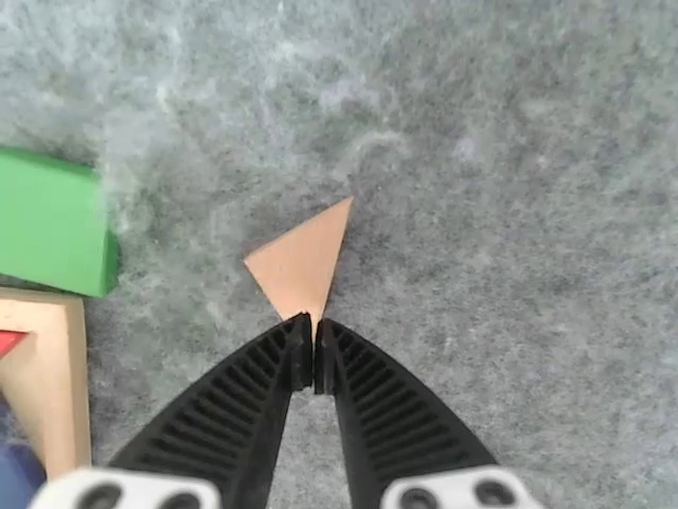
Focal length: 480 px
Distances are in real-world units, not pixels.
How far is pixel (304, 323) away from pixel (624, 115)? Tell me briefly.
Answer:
10 centimetres or so.
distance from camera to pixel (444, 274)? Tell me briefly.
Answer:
About 14 centimetres.
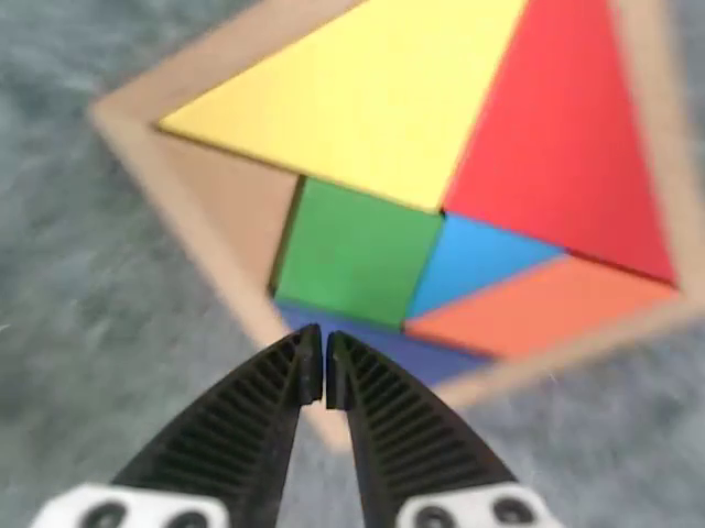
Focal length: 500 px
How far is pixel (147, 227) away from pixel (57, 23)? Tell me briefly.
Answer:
5 centimetres or so.
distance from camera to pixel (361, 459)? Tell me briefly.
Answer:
About 9 centimetres.
